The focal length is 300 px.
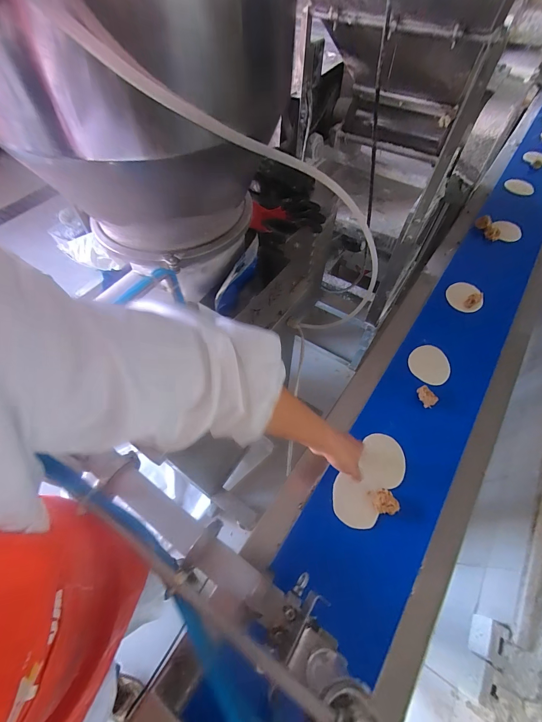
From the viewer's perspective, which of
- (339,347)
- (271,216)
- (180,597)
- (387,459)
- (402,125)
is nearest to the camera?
(180,597)

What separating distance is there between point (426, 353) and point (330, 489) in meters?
0.380

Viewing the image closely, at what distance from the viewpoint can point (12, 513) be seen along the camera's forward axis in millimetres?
173

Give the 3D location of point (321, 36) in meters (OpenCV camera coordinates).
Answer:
(0.114, -0.729, 0.671)

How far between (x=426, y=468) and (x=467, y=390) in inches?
8.02

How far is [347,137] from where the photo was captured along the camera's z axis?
94.6cm

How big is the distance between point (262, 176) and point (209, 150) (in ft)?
1.267

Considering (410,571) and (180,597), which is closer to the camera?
(180,597)

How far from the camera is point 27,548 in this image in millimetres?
199

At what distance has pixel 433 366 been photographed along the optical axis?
0.667m

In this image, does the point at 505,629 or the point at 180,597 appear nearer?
the point at 180,597

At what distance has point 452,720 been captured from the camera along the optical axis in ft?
2.565

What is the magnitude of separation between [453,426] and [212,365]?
0.548 meters

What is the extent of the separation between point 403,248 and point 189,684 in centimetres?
112.1

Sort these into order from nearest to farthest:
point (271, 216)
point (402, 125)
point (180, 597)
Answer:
point (180, 597) < point (271, 216) < point (402, 125)

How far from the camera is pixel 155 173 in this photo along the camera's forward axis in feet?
1.042

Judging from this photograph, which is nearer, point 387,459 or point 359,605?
point 359,605

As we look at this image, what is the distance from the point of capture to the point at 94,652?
445 millimetres

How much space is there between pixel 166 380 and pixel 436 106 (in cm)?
102.0

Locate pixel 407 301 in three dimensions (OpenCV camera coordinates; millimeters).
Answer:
(367, -160, 804)

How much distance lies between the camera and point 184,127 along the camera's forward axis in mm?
283

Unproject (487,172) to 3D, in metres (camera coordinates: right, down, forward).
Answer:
(0.764, -0.665, 1.053)

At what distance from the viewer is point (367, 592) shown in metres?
0.455
